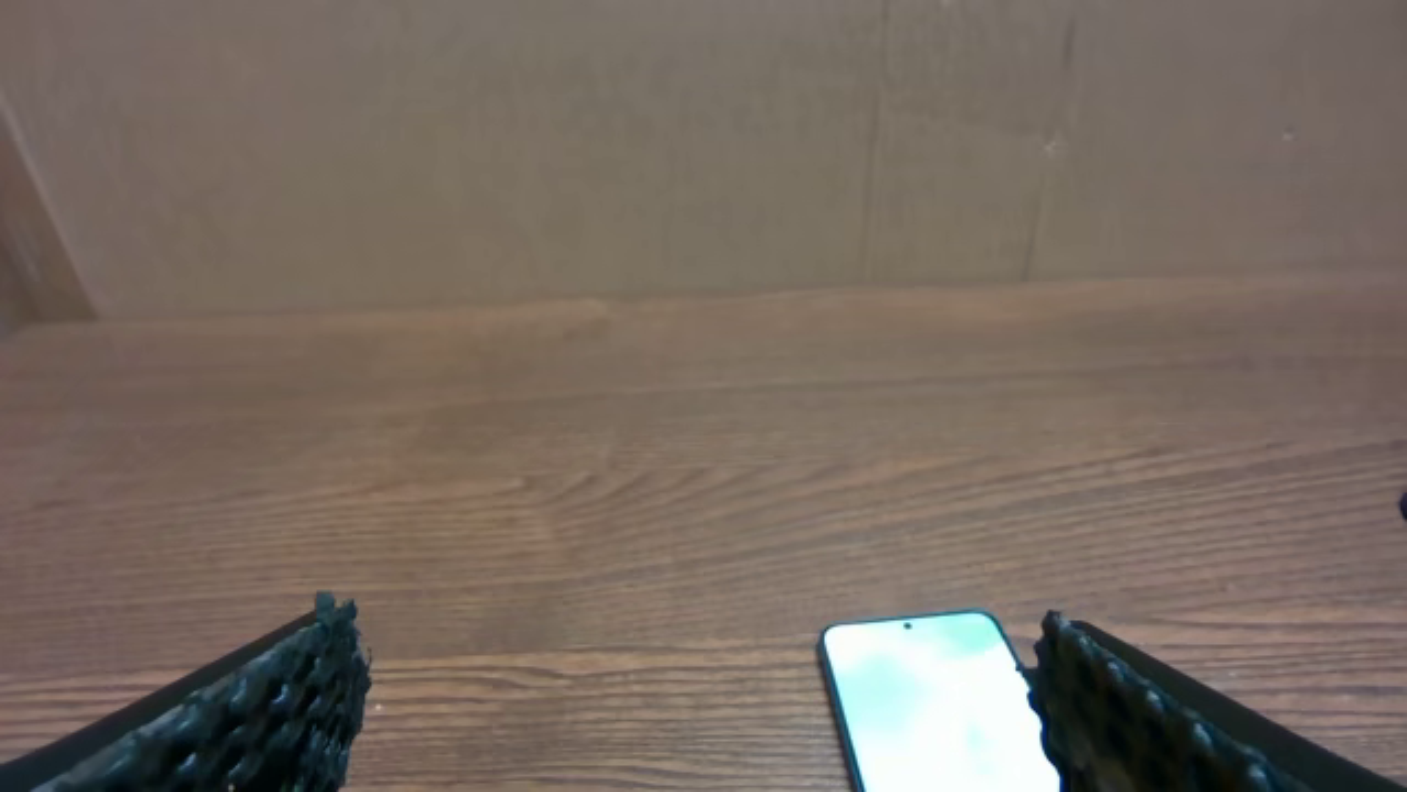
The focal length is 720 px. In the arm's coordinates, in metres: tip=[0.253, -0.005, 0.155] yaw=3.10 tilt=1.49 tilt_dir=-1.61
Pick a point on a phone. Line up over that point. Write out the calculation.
Phone: pixel (935, 716)
Where the gripper would land: below the picture
Error right in the picture ~ 0.084 m
Error up in the picture ~ 0.102 m
Picture right, in the arm's axes = (cos(yaw), sin(yaw)) = (cos(3.10), sin(3.10)) = (-0.999, 0.042)
Picture up, in the arm's axes = (-sin(yaw), cos(yaw)) = (-0.042, -0.999)
Move = error right * picture right + error up * picture up = 0.084 * (-0.999, 0.042) + 0.102 * (-0.042, -0.999) = (-0.088, -0.098) m
New position = tip + move = (0.253, -0.005) + (-0.088, -0.098) = (0.165, -0.103) m
Distance to move = sqrt((-0.088)**2 + (-0.098)**2) = 0.132 m
Lined up before moving (within 0.02 m)? 0.132 >= 0.02, so no
